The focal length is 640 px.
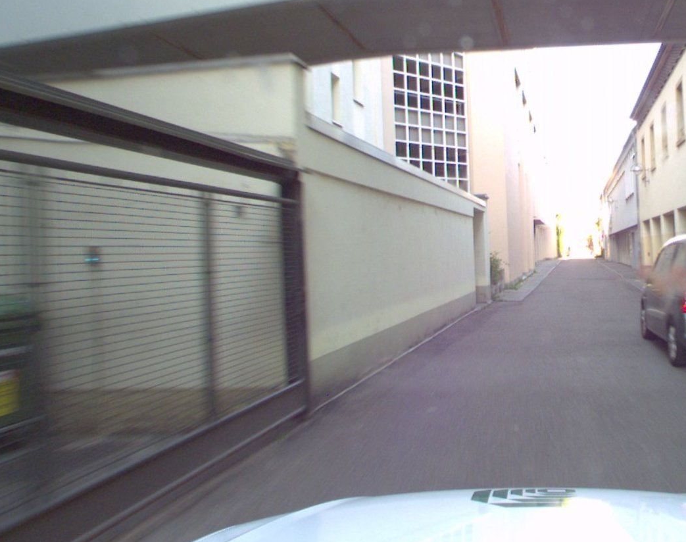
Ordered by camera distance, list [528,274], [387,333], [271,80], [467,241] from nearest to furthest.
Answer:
1. [271,80]
2. [387,333]
3. [467,241]
4. [528,274]

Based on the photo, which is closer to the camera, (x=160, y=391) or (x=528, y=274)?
(x=160, y=391)

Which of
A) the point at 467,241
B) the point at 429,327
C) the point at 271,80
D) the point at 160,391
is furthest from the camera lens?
the point at 467,241

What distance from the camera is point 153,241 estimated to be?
704 centimetres

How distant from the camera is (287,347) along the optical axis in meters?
6.42

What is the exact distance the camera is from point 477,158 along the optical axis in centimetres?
2408

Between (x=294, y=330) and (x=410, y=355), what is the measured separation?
3493mm

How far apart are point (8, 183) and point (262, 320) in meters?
3.02

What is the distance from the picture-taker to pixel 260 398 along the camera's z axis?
5.57 metres

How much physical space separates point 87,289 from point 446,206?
756 centimetres

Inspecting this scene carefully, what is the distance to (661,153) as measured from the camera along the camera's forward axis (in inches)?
867

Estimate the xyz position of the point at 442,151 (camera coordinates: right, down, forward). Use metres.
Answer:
(4.13, -4.79, 25.61)

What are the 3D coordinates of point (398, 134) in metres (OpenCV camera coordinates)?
(2.09, -4.77, 22.66)

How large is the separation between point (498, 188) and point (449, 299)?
1189 cm

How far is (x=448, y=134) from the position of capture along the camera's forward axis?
23961mm

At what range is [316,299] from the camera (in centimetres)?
689

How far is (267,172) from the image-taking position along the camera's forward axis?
577 centimetres

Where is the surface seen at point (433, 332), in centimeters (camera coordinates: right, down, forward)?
(173, 110, 1169)

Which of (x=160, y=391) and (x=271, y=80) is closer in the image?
(x=271, y=80)

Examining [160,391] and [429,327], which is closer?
[160,391]

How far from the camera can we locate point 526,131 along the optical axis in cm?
3674

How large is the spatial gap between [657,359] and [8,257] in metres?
7.67

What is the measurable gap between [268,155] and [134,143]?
2.38 m
